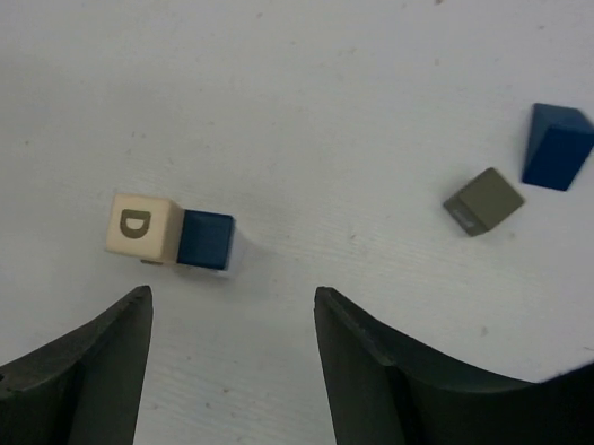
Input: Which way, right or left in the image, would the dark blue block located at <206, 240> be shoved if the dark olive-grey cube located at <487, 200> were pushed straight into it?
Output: Left.
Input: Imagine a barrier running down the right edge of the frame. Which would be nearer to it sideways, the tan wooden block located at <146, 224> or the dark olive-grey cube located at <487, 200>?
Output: The dark olive-grey cube.
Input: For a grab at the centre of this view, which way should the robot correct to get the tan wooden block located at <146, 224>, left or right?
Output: Left.
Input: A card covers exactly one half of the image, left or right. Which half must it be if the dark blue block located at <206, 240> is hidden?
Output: Left.
